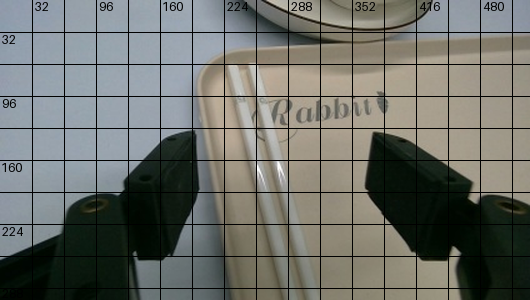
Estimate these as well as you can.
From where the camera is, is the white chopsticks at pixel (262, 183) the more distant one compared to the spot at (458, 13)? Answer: No
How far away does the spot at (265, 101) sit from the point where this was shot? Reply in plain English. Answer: 6.6 inches from the camera.
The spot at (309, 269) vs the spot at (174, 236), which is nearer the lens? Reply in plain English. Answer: Looks like the spot at (174, 236).
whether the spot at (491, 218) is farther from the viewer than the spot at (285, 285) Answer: No
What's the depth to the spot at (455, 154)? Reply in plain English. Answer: 7.0 inches or so.
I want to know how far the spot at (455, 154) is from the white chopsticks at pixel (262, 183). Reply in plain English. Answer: approx 5.2 inches
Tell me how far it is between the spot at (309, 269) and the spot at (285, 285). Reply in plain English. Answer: 0.5 inches
